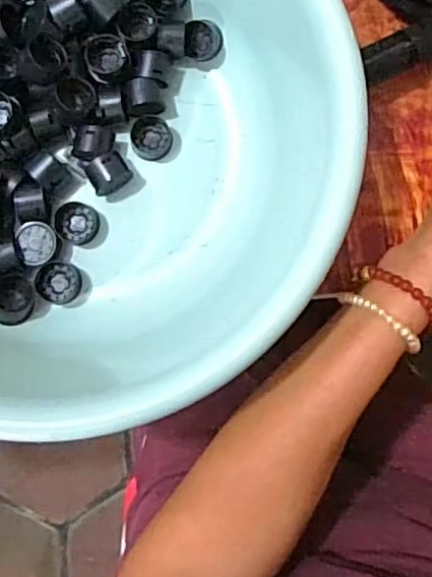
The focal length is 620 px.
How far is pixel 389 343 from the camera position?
33.1 centimetres

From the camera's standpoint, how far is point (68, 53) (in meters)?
0.346

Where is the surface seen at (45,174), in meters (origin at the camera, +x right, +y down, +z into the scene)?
(-0.102, -0.069, 0.357)

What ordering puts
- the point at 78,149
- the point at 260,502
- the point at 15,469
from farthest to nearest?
the point at 15,469, the point at 78,149, the point at 260,502

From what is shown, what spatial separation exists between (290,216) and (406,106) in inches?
4.61

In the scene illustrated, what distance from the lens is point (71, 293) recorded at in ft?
1.237

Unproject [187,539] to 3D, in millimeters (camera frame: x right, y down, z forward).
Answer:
(-15, 116, 324)

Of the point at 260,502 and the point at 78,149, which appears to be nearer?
the point at 260,502

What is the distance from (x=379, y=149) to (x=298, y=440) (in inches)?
7.20

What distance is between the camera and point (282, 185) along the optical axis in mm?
355

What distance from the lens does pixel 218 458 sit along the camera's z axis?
33.9 cm

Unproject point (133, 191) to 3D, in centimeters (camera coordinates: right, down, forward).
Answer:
(-5.2, -6.2, 37.8)

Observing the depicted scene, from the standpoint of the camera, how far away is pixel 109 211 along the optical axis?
377 mm

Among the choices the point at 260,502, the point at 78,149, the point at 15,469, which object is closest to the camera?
the point at 260,502

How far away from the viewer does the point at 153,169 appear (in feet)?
1.241

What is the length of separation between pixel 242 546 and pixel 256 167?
0.197 meters

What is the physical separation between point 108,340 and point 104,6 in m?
0.197

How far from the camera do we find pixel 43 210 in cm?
35.8

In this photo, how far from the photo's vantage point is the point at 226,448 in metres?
0.340

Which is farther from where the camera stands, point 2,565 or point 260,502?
point 2,565

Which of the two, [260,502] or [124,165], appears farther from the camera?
[124,165]

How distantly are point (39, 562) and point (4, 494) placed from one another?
120mm

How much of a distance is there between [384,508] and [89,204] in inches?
10.38
